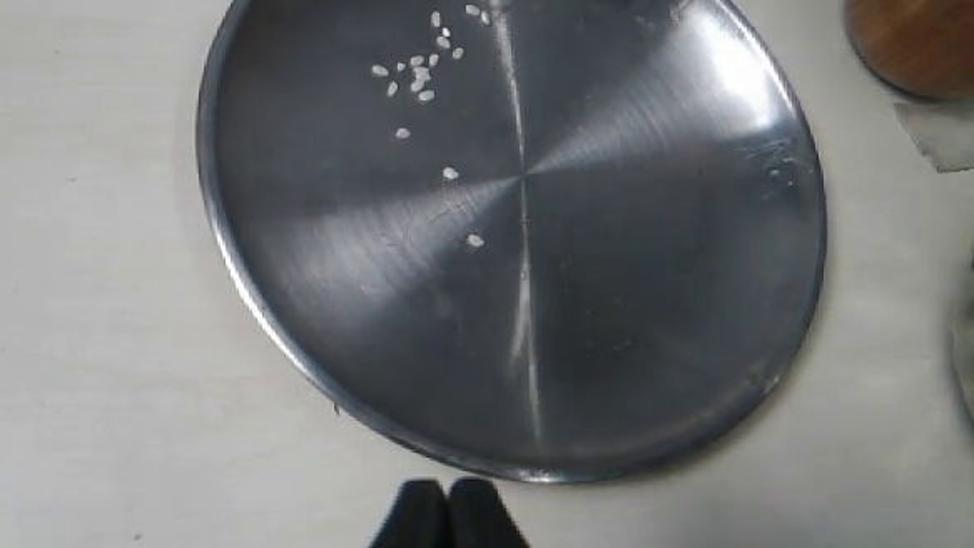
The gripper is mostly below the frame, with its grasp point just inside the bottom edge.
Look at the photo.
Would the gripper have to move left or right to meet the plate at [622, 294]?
Right
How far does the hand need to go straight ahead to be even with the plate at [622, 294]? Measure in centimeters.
14.5 centimeters
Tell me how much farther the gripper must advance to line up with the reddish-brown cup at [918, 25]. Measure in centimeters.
19.9 centimeters
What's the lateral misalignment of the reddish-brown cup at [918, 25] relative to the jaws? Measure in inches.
Right: 6.4 inches
